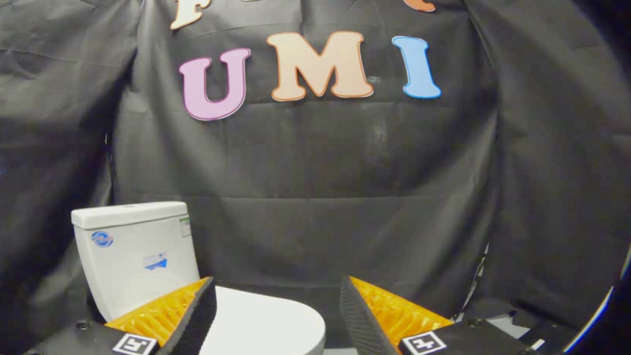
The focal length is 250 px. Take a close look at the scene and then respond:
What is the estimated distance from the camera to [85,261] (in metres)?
0.38

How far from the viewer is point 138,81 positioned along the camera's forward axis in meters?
0.77

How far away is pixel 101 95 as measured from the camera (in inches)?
25.04

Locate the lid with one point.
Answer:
(259,333)

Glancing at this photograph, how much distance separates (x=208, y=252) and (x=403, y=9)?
1353 mm

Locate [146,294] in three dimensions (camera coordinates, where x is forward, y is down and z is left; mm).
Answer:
(469, 344, 421)

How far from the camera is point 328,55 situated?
2.509ft

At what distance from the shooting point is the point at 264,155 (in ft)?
2.65

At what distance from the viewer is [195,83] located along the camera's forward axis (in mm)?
789

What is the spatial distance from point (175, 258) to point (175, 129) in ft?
1.71

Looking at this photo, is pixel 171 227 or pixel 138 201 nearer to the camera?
pixel 171 227

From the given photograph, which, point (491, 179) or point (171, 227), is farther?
point (491, 179)

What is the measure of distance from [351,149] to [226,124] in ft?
1.41

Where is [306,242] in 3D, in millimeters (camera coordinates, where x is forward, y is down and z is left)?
(812, 249, 26)

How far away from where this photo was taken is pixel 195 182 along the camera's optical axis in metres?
0.81

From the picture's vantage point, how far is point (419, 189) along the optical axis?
0.84 meters

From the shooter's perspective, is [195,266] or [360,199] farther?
[360,199]

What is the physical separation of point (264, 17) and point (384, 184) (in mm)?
829
